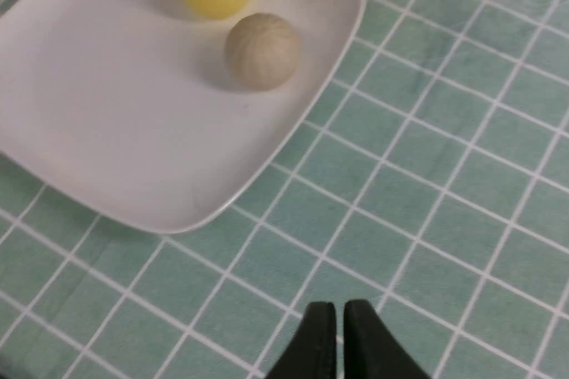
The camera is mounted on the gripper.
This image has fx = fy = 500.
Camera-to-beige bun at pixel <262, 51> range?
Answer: 34 centimetres
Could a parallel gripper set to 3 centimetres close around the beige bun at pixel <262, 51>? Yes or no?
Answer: No
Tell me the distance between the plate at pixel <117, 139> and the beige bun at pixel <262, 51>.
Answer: 12 centimetres
